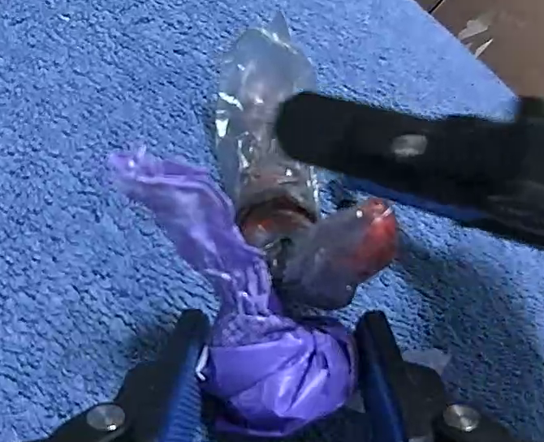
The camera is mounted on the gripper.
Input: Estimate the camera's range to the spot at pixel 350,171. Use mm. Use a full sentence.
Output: The estimated depth of the spot at pixel 350,171 from the camera is 115 millimetres.
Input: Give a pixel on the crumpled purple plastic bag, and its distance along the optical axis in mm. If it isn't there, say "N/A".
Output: 280,390, 102 millimetres
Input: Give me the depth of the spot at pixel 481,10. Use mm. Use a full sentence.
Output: Along the camera's viewing axis, the spot at pixel 481,10 is 898 millimetres out.
